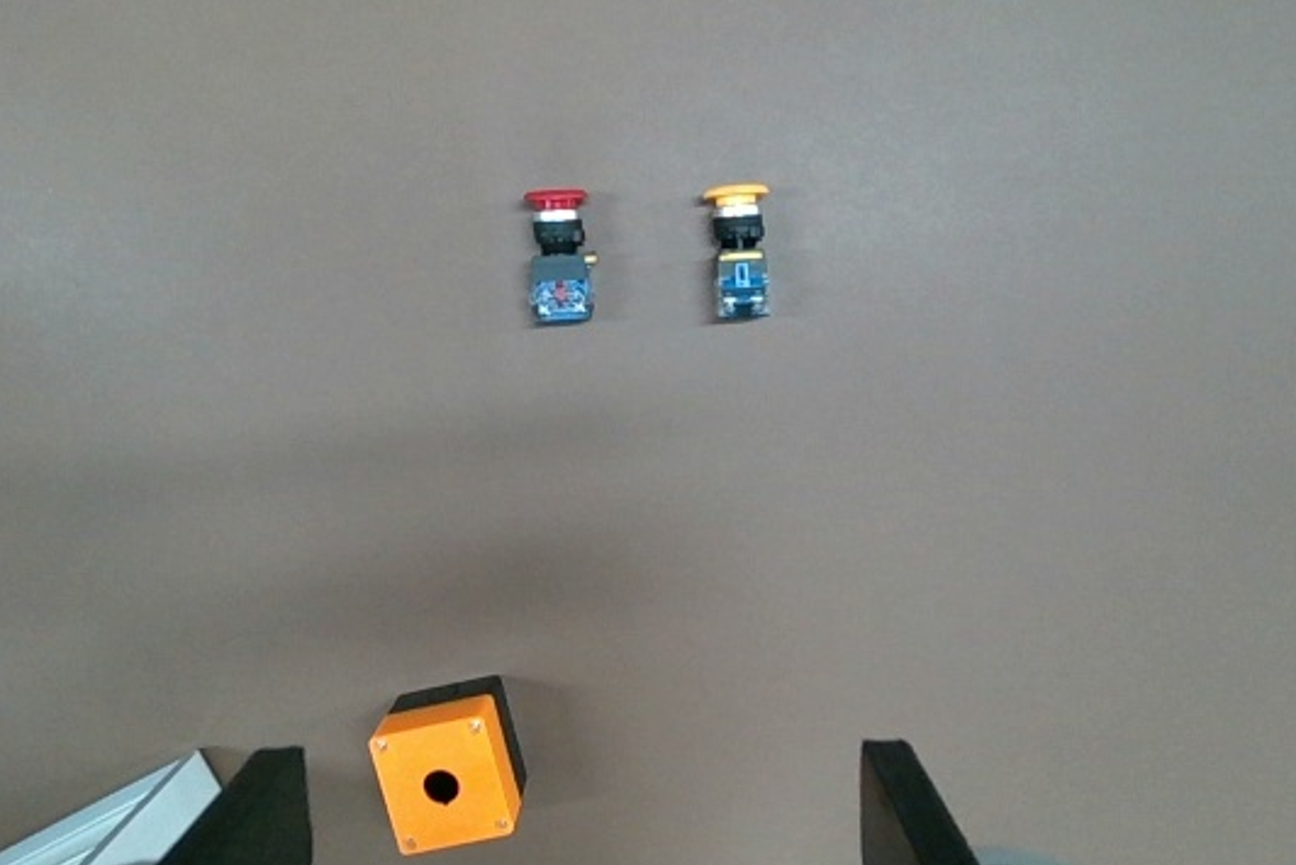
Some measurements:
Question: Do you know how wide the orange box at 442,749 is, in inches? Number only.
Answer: 3

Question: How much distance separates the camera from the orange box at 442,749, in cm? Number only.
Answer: 57

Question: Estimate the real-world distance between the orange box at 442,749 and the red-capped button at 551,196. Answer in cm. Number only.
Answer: 34

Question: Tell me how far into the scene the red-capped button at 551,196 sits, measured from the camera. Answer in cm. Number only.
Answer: 55

